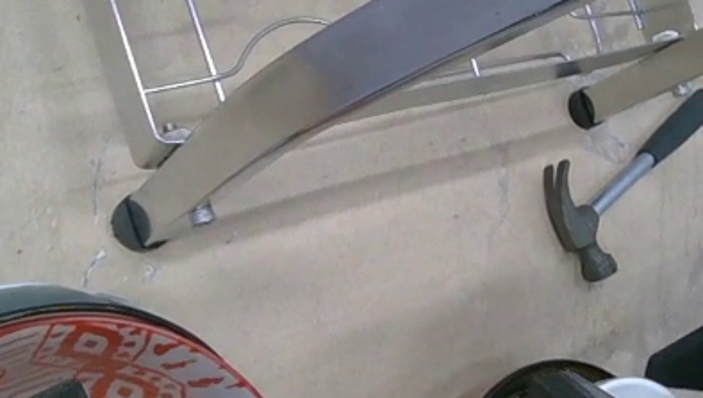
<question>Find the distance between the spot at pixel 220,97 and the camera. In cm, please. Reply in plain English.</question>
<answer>The z-distance from the camera to the spot at pixel 220,97 is 33.6 cm.</answer>
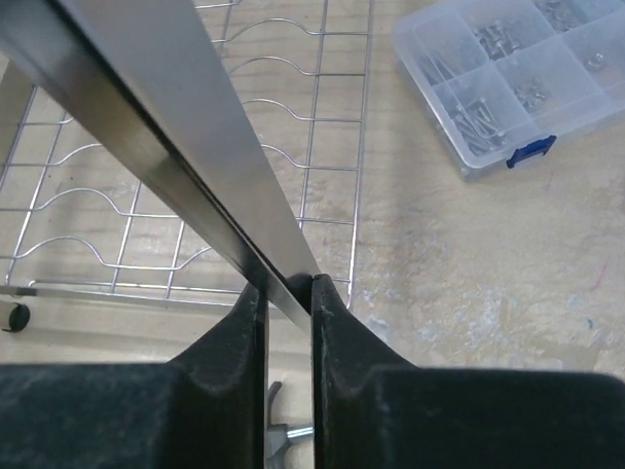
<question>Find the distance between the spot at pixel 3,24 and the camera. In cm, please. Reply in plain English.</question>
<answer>The z-distance from the camera to the spot at pixel 3,24 is 4.4 cm.</answer>
